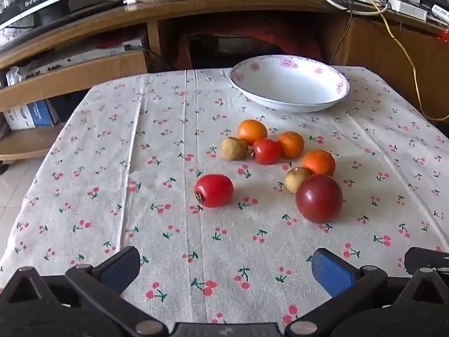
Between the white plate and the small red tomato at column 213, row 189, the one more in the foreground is the small red tomato.
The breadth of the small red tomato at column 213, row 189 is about 3.5 cm.
